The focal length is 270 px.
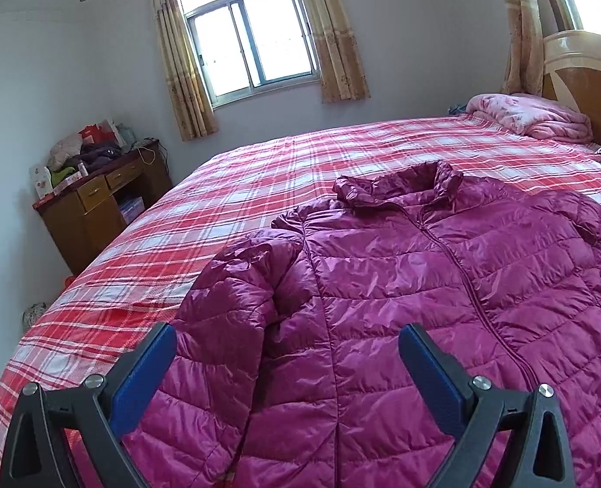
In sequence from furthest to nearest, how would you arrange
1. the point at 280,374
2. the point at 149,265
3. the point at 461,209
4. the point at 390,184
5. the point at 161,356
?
the point at 390,184 → the point at 149,265 → the point at 461,209 → the point at 280,374 → the point at 161,356

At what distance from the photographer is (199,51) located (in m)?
1.831

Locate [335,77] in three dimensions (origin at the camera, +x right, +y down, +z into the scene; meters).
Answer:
(0.284, -1.285, 1.776)

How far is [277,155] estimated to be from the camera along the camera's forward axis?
1.010 m

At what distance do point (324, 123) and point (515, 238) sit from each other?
2.054 m

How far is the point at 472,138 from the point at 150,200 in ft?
7.786

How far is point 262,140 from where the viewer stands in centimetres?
217.0

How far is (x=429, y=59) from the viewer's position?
1.661 meters

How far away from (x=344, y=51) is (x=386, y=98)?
20.27 inches

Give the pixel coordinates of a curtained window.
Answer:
(253, 48)

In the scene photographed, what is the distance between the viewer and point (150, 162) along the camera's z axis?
2034mm

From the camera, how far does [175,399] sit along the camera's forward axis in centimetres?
18.6

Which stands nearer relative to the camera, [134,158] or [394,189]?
[394,189]

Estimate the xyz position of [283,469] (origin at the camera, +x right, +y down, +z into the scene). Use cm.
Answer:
(-0.9, 15.2, 13.3)

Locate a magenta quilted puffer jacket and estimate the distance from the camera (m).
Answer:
(414, 287), 0.257 m

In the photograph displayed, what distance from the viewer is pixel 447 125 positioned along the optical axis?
3.670 ft

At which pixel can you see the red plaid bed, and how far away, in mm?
[249, 191], 679 mm

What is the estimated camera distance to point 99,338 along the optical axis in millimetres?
278

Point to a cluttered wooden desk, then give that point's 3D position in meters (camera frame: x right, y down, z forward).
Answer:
(97, 204), at (-1.343, -0.268, 1.392)

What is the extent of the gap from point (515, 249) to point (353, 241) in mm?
221
